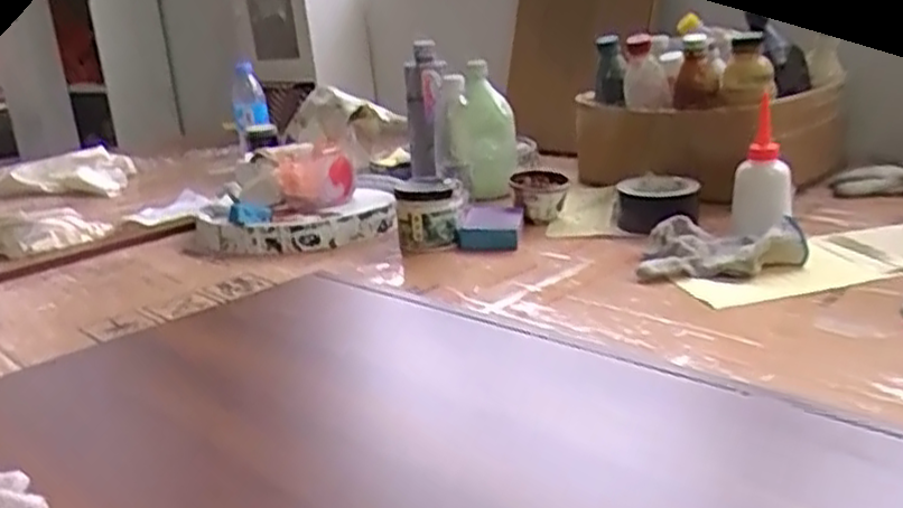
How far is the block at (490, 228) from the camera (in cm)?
100.0
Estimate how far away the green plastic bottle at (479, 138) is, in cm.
114.8
